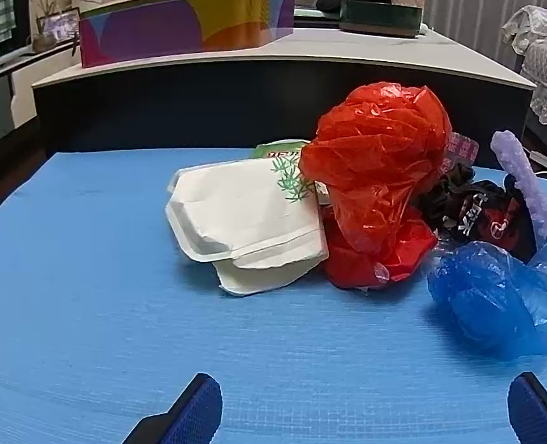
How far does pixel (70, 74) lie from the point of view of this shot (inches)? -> About 16.9 in.
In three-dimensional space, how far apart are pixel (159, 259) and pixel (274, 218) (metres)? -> 0.089 m
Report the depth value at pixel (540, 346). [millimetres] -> 155 mm from the camera.
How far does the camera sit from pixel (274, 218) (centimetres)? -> Estimated at 23.4 cm.
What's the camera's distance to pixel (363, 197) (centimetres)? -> Maybe 20.0 cm.
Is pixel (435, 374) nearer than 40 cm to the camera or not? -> Yep
